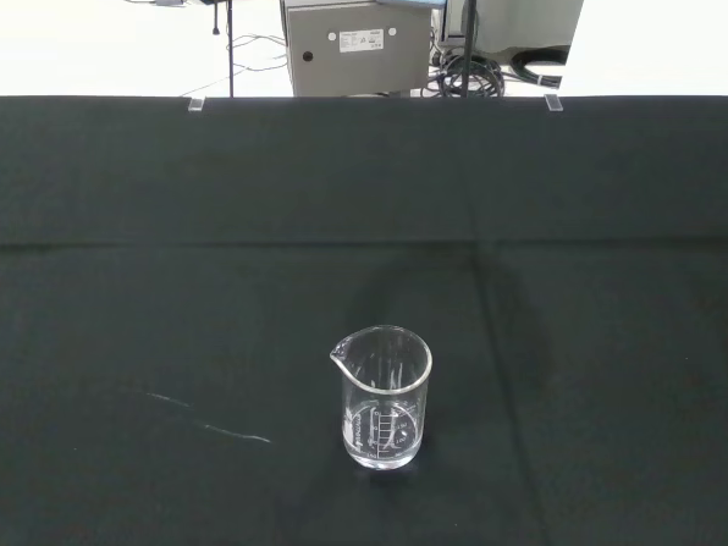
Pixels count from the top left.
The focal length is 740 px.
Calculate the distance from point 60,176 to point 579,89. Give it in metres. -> It's about 1.541 metres.
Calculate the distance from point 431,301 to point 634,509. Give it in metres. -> It's about 0.268 metres.
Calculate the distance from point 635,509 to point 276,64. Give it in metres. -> It's about 2.627 metres.
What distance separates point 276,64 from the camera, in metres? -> Estimated at 2.934 metres.
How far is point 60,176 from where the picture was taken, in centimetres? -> Its depth is about 90.2 centimetres.
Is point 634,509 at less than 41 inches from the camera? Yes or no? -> yes
